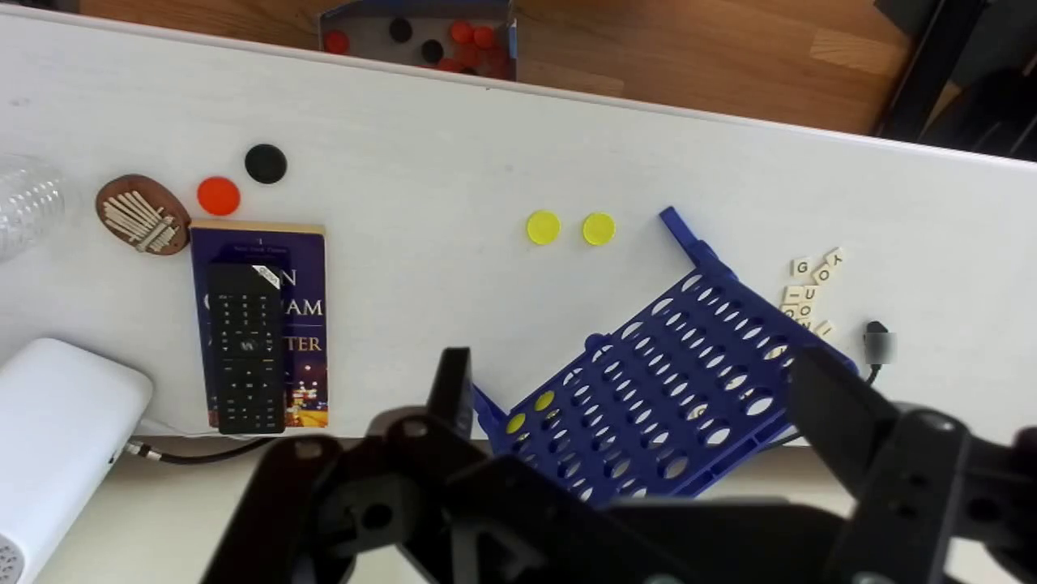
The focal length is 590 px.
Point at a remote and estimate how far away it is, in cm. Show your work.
Position in the image: (246, 347)
Opposite edges: (211, 349), (283, 346)
Apparent size = sqrt((283 - 211)^2 + (349 - 346)^2) = 72 px
True size ≈ 6.2 cm
Distance = focal length * true size / apparent size = 590 * 6.2 / 72 = 50.8 cm
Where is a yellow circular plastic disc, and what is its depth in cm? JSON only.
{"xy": [545, 398], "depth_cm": 54.0}
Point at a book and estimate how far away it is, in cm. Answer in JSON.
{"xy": [236, 242], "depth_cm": 51.7}
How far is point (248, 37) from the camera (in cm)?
101.7
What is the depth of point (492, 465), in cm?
9.6
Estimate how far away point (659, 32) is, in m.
1.133
